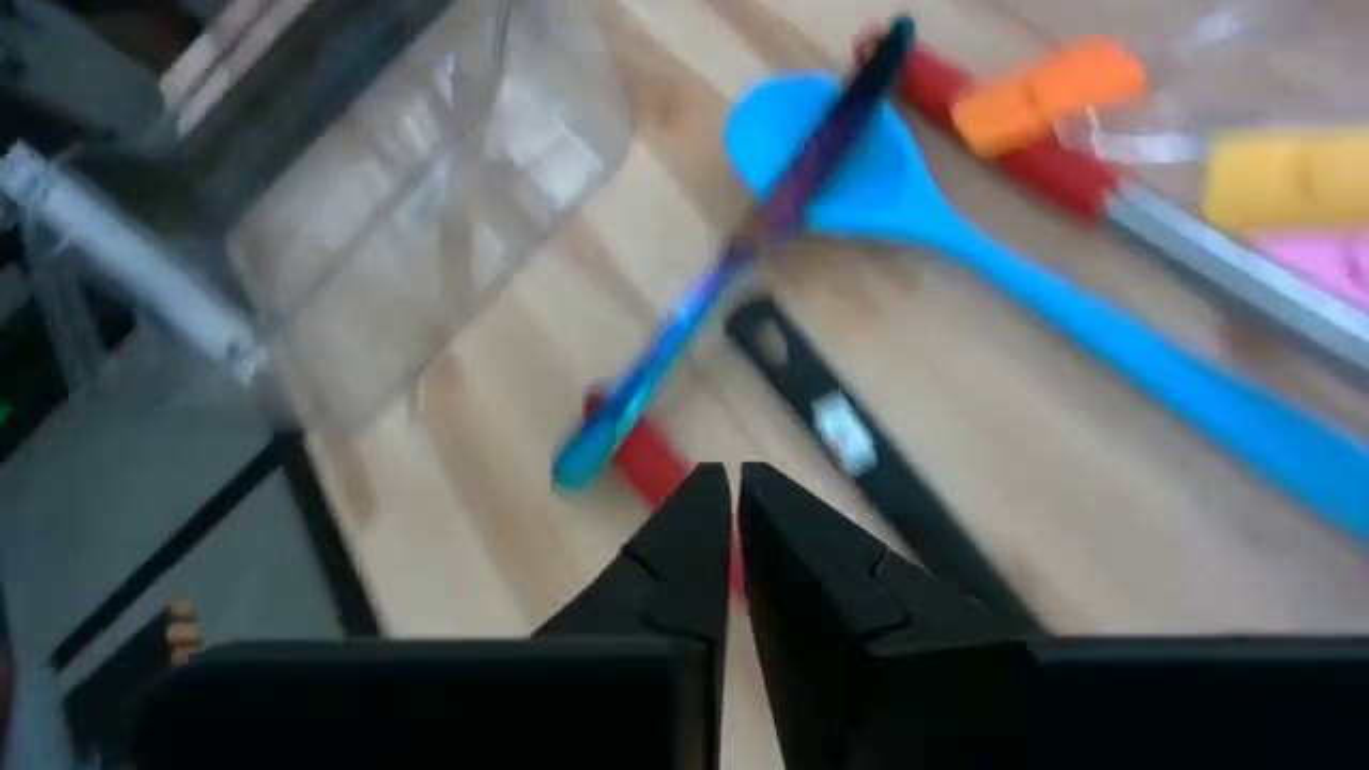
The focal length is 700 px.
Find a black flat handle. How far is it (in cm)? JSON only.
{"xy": [858, 463], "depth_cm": 24.6}
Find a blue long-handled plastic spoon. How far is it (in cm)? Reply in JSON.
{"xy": [1027, 270], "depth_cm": 23.4}
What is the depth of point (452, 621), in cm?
30.3
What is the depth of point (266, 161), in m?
0.435
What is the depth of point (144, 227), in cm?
36.7
